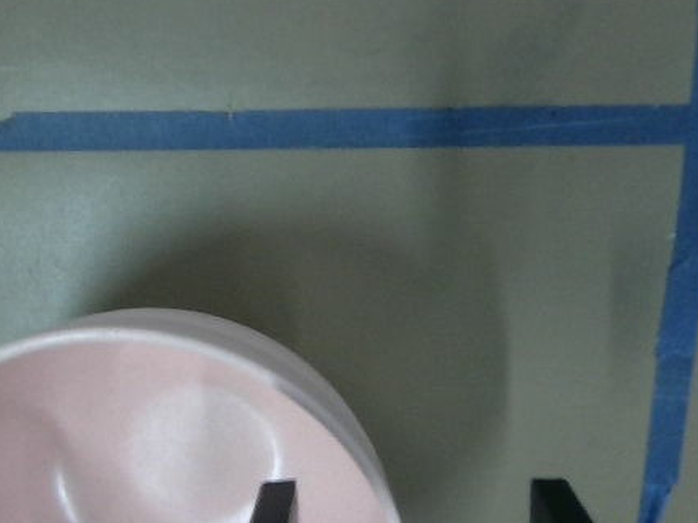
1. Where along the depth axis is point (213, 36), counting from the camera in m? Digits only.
0.184
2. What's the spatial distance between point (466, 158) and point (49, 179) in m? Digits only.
0.108
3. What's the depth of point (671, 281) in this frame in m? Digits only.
0.197
